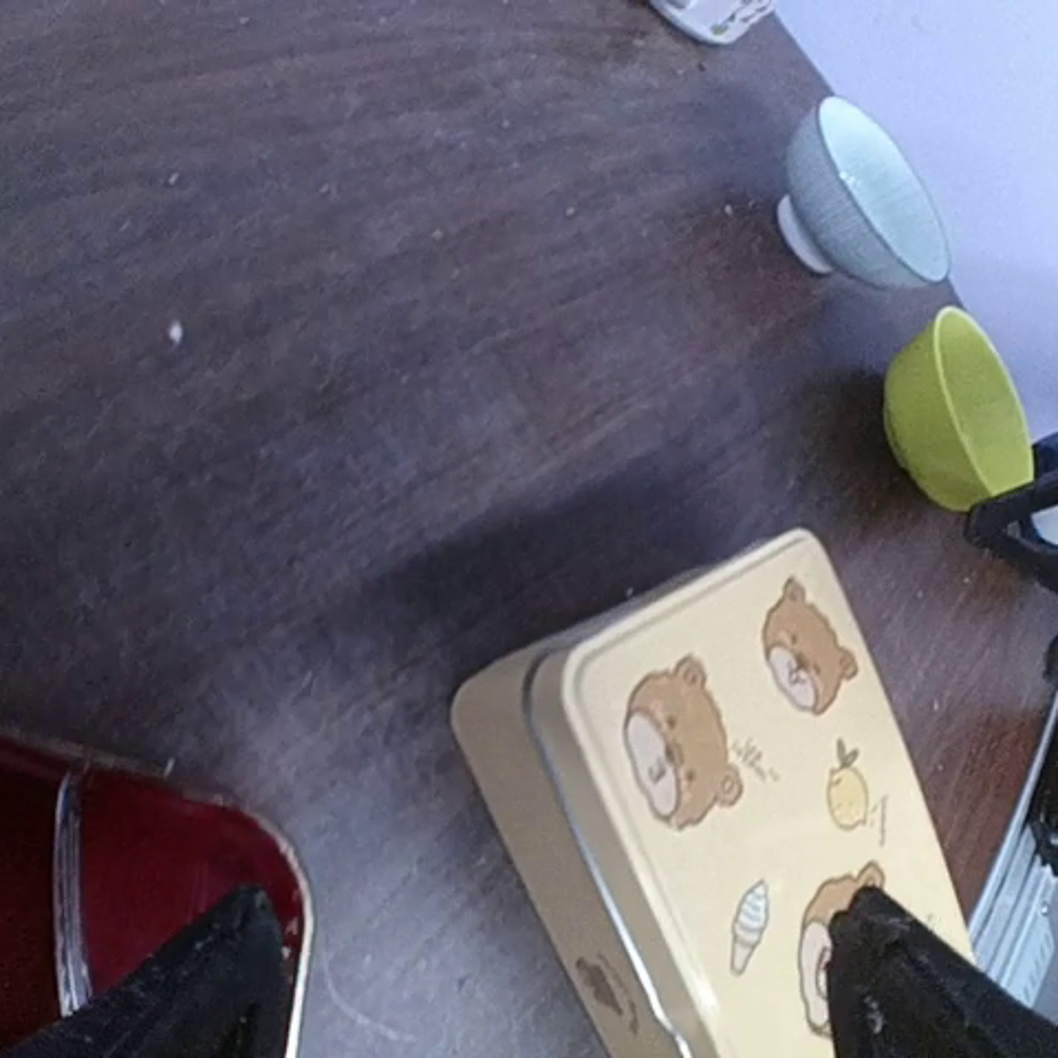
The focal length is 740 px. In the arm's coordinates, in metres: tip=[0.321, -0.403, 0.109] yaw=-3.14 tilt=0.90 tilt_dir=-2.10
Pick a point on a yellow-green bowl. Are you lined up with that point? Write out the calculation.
Yellow-green bowl: at (944, 402)
Where the gripper would land if lowered vertically: (345, 859)
Offset right in the image ≈ 0.241 m
Offset up in the image ≈ 0.185 m
Image right, in the arm's axes = (cos(yaw), sin(yaw)) = (cos(-3.14), sin(-3.14)) = (-1.000, -0.002)
Image up, in the arm's axes = (-sin(yaw), cos(yaw)) = (0.002, -1.000)
Move = offset right * image right + offset up * image up = 0.241 * (-1.000, -0.002) + 0.185 * (0.002, -1.000) = (-0.241, -0.185) m
Goal = tip + move = (0.321, -0.403) + (-0.241, -0.185) = (0.080, -0.588) m
Distance to move = sqrt((-0.241)^2 + (-0.185)^2) = 0.304 m
Lined up (within 0.02 m)? 0.304 >= 0.02, so no
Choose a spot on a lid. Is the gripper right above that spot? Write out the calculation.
Lid: at (719, 739)
Where the gripper would land if lowered vertically: (345, 859)
Offset right in the image ≈ 0.077 m
Offset up in the image ≈ 0.033 m
Image right, in the arm's axes = (cos(yaw), sin(yaw)) = (cos(-3.14), sin(-3.14)) = (-1.000, -0.002)
Image up, in the arm's axes = (-sin(yaw), cos(yaw)) = (0.002, -1.000)
Move = offset right * image right + offset up * image up = 0.077 * (-1.000, -0.002) + 0.033 * (0.002, -1.000) = (-0.077, -0.033) m
Goal = tip + move = (0.321, -0.403) + (-0.077, -0.033) = (0.244, -0.436) m
Distance to move = sqrt((-0.077)^2 + (-0.033)^2) = 0.084 m
Lined up (within 0.02 m)? 0.084 >= 0.02, so no
